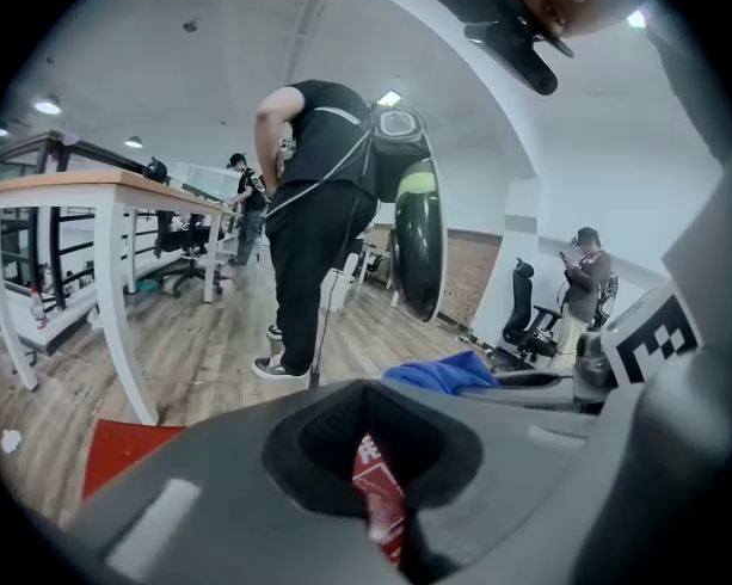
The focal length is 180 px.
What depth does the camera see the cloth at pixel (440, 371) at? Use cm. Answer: 15.8 centimeters
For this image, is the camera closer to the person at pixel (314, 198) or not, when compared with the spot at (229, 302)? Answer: yes
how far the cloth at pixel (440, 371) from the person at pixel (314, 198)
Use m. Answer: 0.520 meters
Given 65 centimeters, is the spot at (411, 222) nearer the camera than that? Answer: yes
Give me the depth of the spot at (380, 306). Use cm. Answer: 245.5 centimeters
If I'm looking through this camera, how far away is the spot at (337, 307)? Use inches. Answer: 73.0 inches
